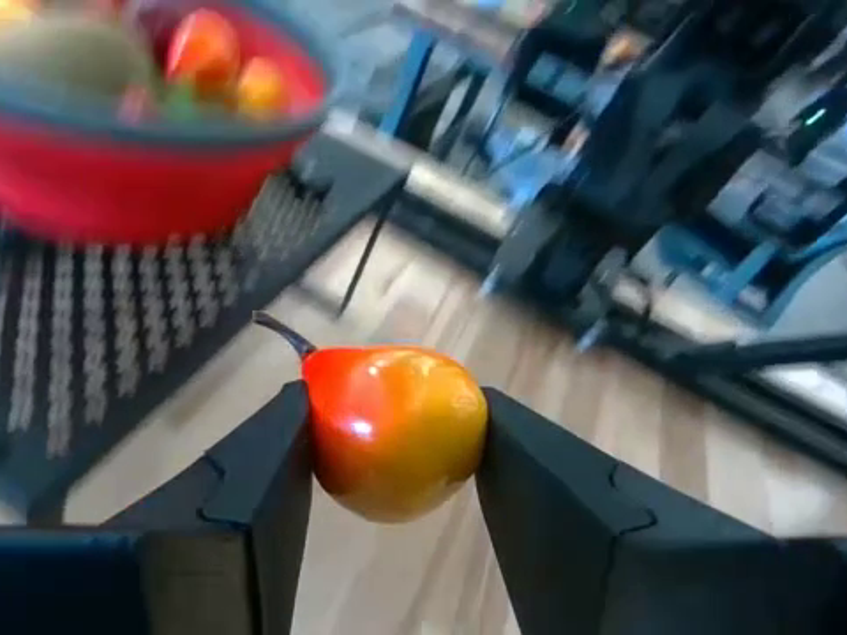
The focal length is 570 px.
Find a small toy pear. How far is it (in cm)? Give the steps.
Location: (394, 429)
Opposite edges: (341, 503), (376, 346)
Span in pixels = sqrt((376 - 341)^2 + (503 - 346)^2) = 161 px
True span: about 2.5 cm
Depth = focal length * true span / span in pixels = 570 * 2.5 / 161 = 8.9 cm
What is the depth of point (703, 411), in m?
0.530
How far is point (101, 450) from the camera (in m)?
0.186
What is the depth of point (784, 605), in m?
0.040
